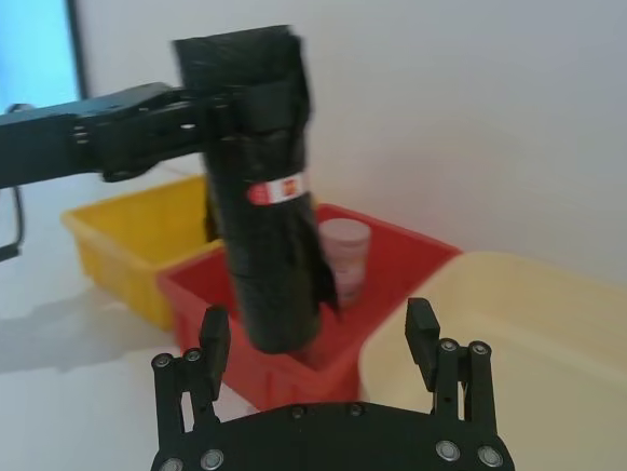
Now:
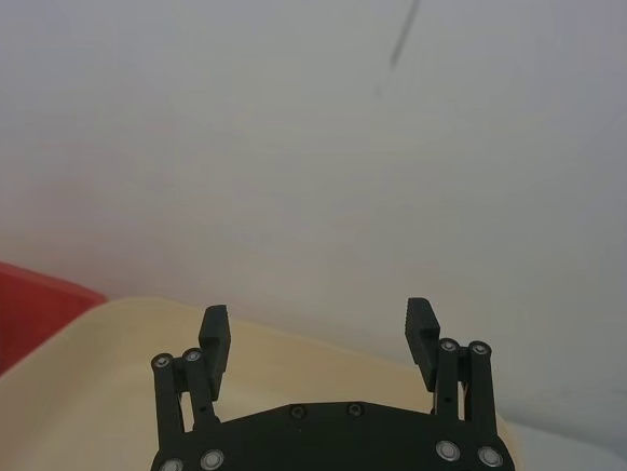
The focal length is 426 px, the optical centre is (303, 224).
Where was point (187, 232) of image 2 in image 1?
[536, 199]
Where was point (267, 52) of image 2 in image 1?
out of view
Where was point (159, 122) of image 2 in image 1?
[534, 87]
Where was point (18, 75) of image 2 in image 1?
[394, 50]
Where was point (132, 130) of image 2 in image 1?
[500, 95]
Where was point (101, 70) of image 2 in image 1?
[482, 39]
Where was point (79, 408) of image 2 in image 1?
hidden
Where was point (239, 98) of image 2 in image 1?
out of view
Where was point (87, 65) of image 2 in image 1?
[468, 35]
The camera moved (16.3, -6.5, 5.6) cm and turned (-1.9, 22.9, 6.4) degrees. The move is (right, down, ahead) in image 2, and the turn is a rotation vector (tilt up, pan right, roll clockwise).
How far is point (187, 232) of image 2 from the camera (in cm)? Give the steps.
In image 1: (536, 199)
Lens distortion: small
Without the rotation = (536, 199) rotated by (1.9, -22.9, -6.4) degrees = (342, 174)
Shift in x = 342 − 187 = 155 px
Pixels from centre = 342 − 303 = 39 px
Depth = (focal length × move right − pixels from centre × move ahead) ÷ shift = (426 × 16.3 − 39 × 5.6) ÷ 155 = (6943.8 − 218.4) ÷ 155 = 6725.4 ÷ 155 = 43.4 cm
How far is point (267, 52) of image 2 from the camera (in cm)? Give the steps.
In image 1: out of view, so can't triangulate
Estimated depth ≈ 32.5 cm
